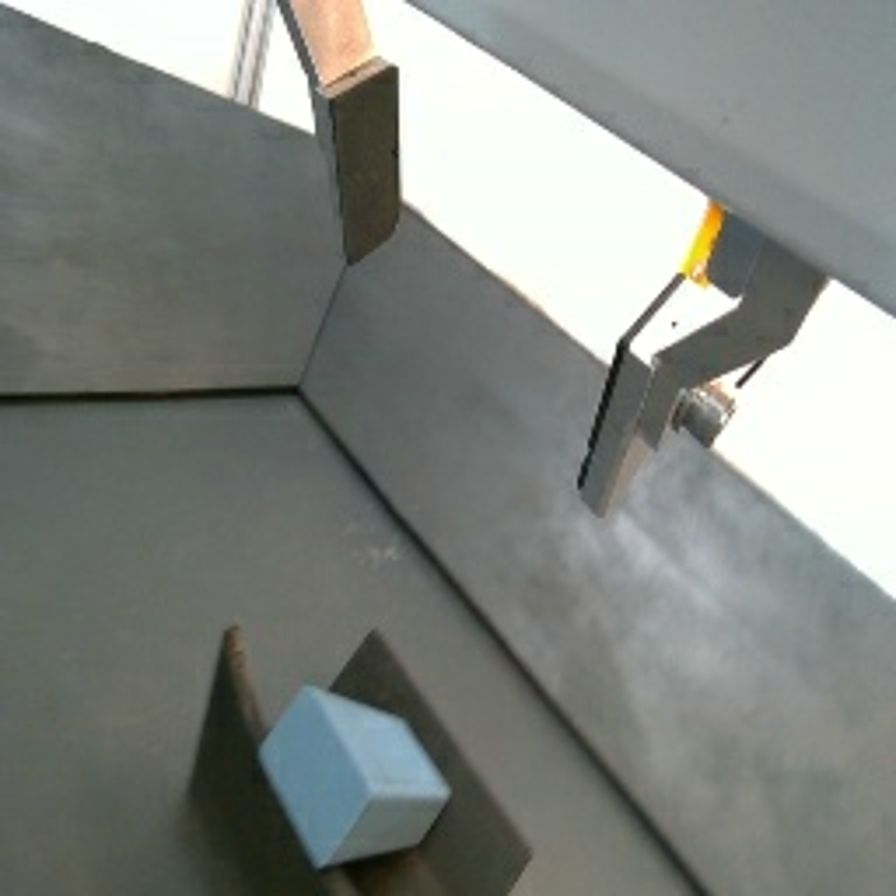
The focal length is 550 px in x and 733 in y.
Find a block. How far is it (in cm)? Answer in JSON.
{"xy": [351, 778], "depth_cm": 18.5}
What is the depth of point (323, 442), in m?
0.51
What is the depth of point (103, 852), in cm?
21.7
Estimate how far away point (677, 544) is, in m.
0.41
